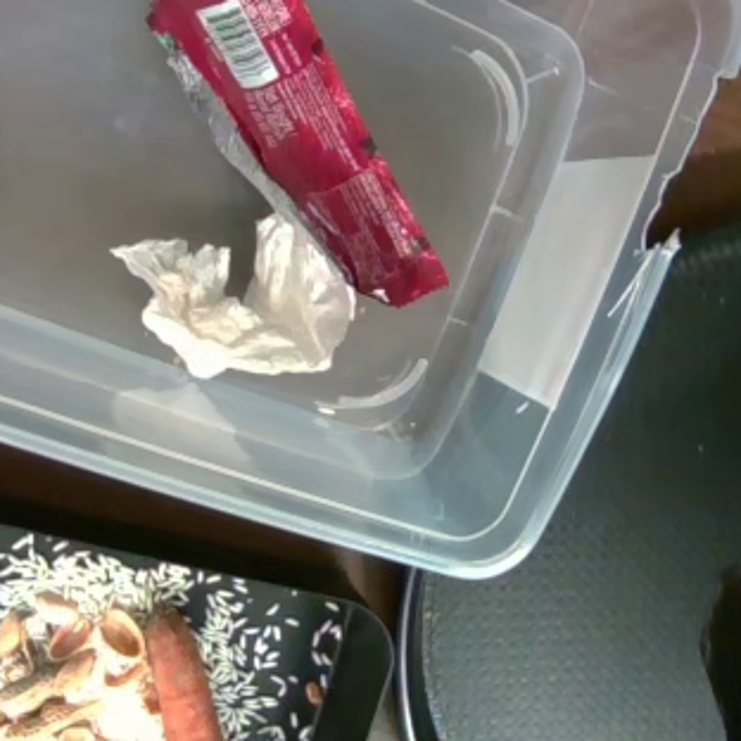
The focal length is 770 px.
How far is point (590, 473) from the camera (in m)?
0.332
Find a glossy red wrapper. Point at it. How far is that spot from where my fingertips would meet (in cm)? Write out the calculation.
Where the fingertips would meet: pixel (328, 612), depth ≈ 9.5 cm
Glossy red wrapper: pixel (290, 124), depth ≈ 26.8 cm
Forward = object depth - fingertip depth = 26.8 - 9.5 = 17.3 cm
Right of the fingertips ≈ -1.5 cm
Down from the fingertips ≈ -10.8 cm
Total distance = √(forward² + right² + down²) = √(17.3² + (-1.5)² + (-10.8)²) = 20.4 cm
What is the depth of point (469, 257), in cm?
31.1
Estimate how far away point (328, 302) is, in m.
0.267
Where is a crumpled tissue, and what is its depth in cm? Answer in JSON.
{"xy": [236, 309], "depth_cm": 26.7}
